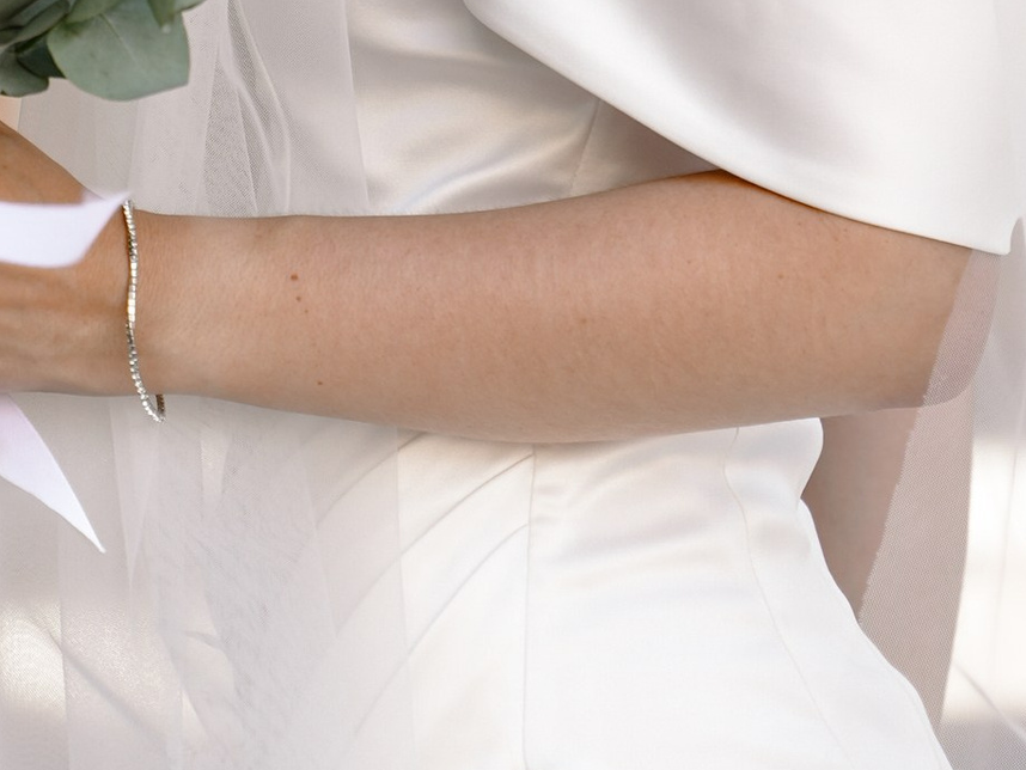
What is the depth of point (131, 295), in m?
2.315
